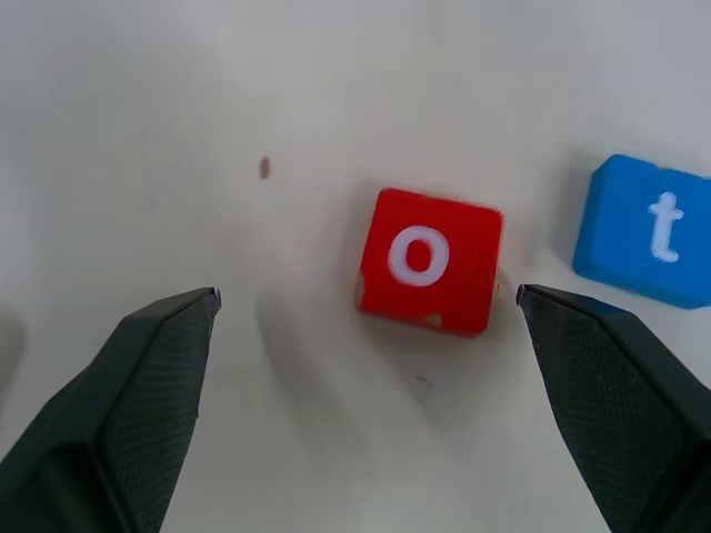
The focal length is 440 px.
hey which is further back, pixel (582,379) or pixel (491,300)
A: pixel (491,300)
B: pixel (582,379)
A
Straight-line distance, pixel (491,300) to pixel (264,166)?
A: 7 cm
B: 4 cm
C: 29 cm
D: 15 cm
A
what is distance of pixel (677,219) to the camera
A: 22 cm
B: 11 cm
B
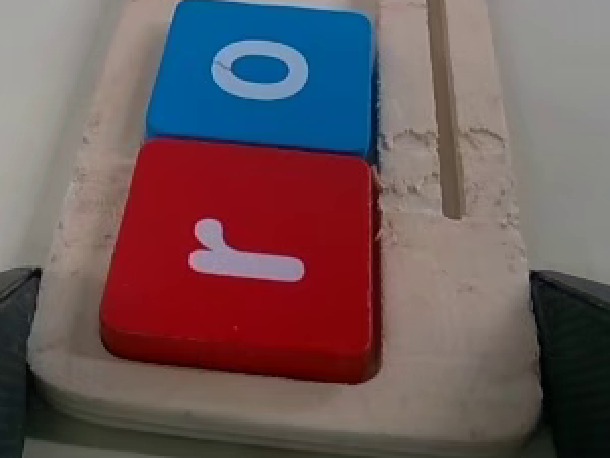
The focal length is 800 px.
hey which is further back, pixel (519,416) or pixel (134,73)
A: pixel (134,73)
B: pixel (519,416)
A
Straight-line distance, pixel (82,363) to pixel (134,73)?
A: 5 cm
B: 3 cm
A
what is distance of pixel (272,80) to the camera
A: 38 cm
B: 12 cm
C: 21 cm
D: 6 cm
B
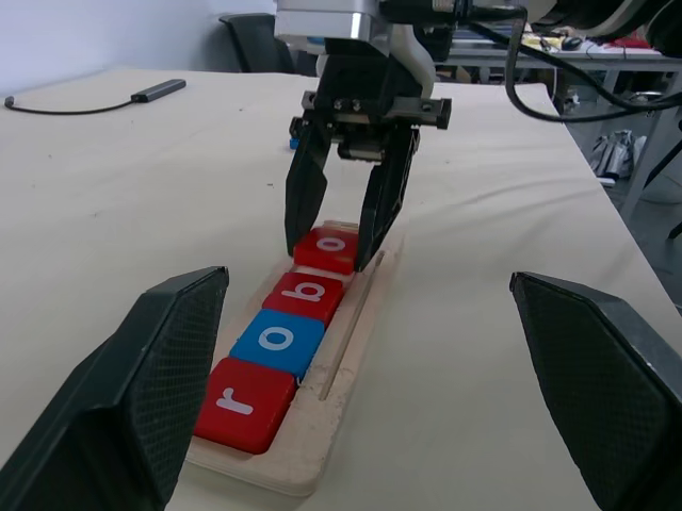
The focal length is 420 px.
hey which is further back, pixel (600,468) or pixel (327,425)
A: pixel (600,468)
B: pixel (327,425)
B
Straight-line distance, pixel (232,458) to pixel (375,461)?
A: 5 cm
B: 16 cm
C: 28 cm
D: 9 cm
A
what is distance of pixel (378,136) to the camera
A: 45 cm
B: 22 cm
B
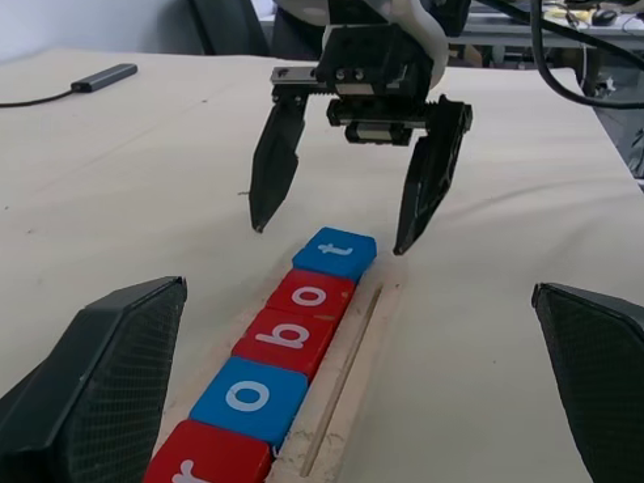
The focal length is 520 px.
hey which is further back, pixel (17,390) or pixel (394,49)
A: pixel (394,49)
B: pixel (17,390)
A
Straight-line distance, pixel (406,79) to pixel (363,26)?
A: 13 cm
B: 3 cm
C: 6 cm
B
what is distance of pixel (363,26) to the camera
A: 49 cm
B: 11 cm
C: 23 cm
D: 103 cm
C
